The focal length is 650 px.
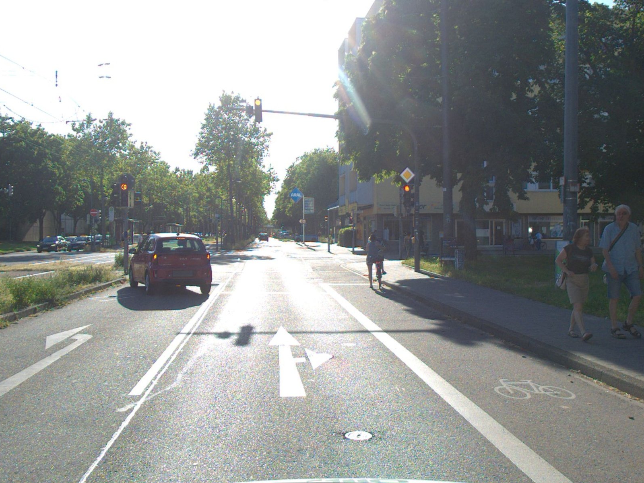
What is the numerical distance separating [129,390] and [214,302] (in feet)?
26.6

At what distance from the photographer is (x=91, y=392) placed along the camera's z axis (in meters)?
6.38

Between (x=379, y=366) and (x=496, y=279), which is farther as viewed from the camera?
(x=496, y=279)

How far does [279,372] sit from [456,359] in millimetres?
2385

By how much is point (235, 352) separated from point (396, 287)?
35.0 ft

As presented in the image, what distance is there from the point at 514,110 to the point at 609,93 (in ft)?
19.8

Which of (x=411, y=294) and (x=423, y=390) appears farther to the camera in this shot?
(x=411, y=294)

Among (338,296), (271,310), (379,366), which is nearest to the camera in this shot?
(379,366)

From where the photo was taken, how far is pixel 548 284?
16.6m

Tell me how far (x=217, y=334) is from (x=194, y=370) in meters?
2.61

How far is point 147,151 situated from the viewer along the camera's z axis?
7604 cm

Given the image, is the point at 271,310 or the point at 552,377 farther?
the point at 271,310

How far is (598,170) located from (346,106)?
39.1ft

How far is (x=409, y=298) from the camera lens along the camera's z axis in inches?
622

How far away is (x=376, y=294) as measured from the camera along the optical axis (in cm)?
1687

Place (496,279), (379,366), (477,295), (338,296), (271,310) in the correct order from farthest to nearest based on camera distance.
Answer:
1. (496,279)
2. (338,296)
3. (477,295)
4. (271,310)
5. (379,366)

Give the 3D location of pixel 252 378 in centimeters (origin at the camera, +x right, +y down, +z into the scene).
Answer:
(-76, 142, 710)

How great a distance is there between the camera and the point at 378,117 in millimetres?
25409

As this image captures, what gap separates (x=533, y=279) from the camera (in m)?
18.2

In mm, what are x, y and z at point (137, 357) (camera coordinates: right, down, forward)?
(-2311, 1390, 8174)

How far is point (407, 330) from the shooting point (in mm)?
10827

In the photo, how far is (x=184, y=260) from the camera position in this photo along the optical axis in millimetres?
16150

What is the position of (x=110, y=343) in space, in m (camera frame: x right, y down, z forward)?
(-2.96, 1.36, 9.14)
